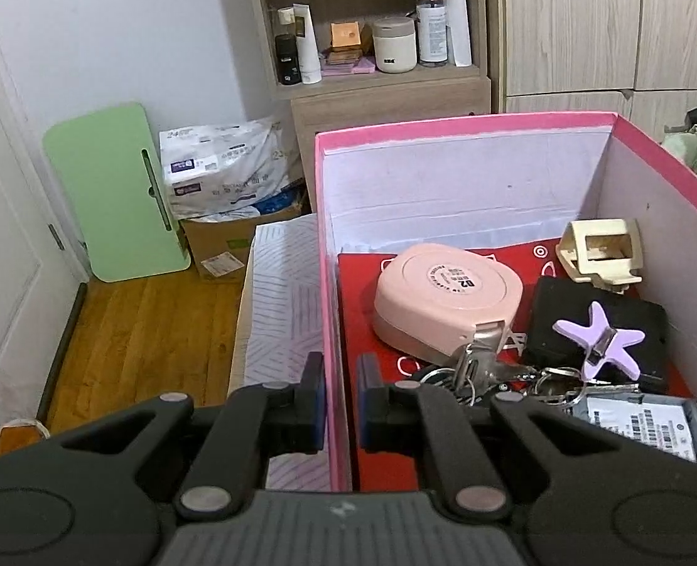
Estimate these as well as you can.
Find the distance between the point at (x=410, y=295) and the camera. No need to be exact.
23 cm
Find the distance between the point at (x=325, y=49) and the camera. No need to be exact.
106 cm
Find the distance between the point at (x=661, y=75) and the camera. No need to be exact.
94 cm
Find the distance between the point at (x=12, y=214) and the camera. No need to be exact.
114 cm
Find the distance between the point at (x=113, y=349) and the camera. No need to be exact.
130 cm
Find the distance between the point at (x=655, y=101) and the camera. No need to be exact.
99 cm
